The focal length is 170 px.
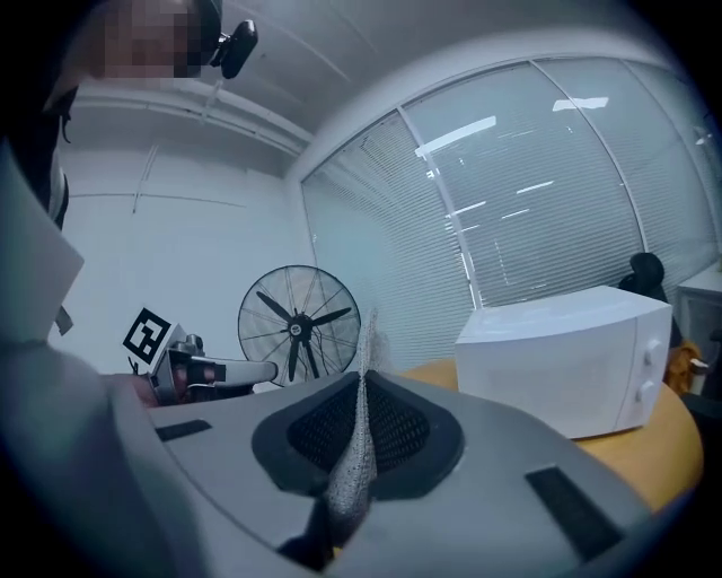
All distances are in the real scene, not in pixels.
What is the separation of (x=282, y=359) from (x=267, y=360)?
0.089 meters

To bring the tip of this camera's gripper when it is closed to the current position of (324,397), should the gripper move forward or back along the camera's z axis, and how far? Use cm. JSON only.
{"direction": "back", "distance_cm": 3.3}

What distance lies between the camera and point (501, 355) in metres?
0.237

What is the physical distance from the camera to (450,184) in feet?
2.471

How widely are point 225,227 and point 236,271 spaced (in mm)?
353

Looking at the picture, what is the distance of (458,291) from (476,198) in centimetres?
48.2

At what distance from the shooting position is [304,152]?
52.89 inches

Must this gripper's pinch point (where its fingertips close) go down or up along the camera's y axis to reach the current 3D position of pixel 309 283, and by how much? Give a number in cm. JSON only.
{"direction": "up", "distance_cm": 8.1}

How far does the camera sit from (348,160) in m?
1.099

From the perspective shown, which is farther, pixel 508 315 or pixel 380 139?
pixel 380 139

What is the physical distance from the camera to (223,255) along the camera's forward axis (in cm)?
97.9

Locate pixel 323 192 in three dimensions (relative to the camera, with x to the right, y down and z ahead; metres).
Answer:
(-0.313, -0.784, 1.267)

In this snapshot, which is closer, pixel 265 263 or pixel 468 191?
pixel 468 191

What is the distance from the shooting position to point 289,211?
1.497 metres

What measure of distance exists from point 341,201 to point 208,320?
1193 millimetres

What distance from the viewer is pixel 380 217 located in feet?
3.320

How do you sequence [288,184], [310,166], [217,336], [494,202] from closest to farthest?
[494,202], [217,336], [310,166], [288,184]

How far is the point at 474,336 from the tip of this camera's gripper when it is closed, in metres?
0.302

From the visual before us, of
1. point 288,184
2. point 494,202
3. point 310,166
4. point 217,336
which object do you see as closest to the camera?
point 494,202

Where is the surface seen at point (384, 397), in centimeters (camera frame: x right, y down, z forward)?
(1.2, 6.0, 8.4)

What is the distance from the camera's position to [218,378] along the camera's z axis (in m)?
0.138

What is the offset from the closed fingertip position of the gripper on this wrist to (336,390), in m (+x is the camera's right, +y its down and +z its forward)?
(-0.006, 0.001, -0.023)

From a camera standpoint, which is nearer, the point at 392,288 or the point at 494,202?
the point at 494,202

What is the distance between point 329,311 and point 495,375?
87.4 centimetres

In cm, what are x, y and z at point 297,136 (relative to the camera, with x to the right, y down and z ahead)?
(-59.3, -140.8, 120.7)

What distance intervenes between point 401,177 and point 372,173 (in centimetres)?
21.4

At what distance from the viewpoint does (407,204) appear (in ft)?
2.976
